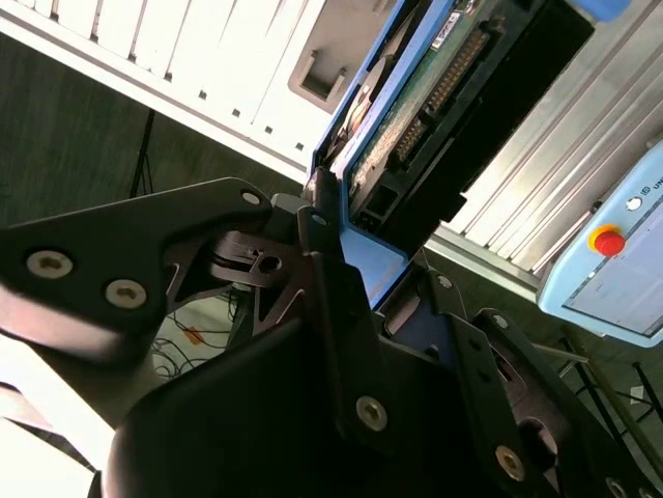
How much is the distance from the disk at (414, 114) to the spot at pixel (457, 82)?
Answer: Approx. 14 millimetres.
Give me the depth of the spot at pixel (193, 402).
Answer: Approx. 60 millimetres.
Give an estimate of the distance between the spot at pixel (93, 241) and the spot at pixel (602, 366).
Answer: Approx. 2177 millimetres.
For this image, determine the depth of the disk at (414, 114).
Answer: Approx. 120 millimetres.
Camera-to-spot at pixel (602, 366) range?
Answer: Approx. 1784 millimetres.
